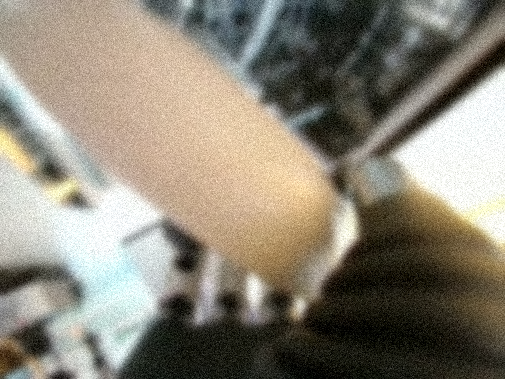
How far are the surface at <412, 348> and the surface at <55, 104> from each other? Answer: 3.6 inches
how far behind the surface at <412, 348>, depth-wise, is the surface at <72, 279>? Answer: 57.5 inches
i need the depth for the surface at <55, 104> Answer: 2.4 inches
